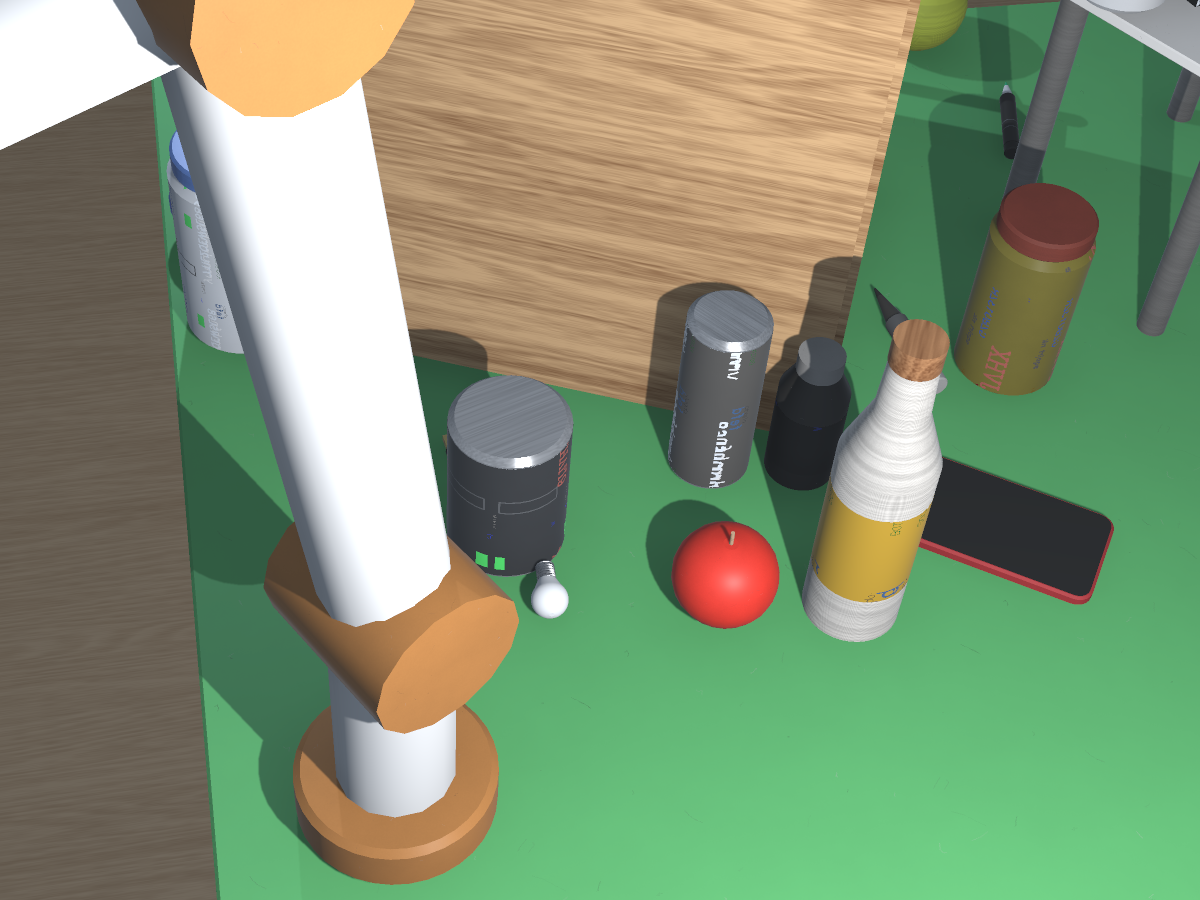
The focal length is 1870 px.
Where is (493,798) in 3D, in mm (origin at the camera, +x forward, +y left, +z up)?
(1021, 58, -190)

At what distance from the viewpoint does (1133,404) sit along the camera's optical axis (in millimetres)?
1292

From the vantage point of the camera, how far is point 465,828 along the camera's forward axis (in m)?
1.00

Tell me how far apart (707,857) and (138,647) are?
1310 mm

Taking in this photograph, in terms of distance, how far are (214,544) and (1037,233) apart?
0.55m

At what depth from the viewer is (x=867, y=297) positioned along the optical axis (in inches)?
53.01

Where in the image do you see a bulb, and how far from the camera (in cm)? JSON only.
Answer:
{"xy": [548, 592], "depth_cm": 112.4}

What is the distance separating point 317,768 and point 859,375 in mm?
486

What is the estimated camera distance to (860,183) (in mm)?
1086

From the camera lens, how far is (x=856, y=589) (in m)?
1.10

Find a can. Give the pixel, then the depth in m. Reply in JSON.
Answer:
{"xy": [508, 473], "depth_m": 1.080}

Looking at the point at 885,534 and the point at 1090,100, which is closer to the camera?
the point at 885,534

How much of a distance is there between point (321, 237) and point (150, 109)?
2.31m

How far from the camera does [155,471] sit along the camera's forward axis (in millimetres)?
2381

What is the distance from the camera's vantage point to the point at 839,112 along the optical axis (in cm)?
105.3

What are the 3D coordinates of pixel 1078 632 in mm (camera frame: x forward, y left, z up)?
(1158, -296, -113)

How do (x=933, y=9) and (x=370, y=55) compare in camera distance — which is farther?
(x=933, y=9)

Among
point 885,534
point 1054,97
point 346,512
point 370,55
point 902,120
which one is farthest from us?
point 902,120

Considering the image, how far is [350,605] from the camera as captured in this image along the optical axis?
857 millimetres
